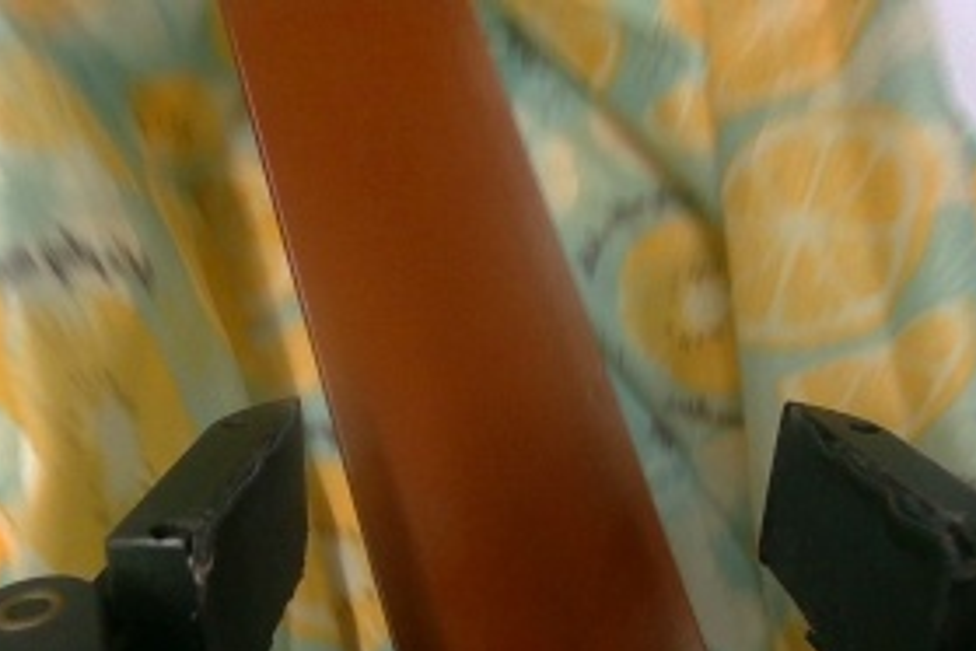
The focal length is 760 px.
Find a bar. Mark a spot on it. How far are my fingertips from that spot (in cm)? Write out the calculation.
Where the fingertips would meet: at (519, 478), depth ≈ 11.2 cm
Bar: at (491, 491), depth ≈ 12.5 cm
Ahead = object depth - fingertip depth = 12.5 - 11.2 = 1.3 cm
Right of the fingertips ≈ -0.4 cm
Down from the fingertips ≈ 0.3 cm
Distance = sqrt(ahead^2 + right^2 + down^2) = sqrt(1.3^2 + (-0.4)^2 + 0.3^2) = 1.4 cm
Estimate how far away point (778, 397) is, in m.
0.143
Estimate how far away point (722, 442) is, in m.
0.184
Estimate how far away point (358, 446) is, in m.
0.125
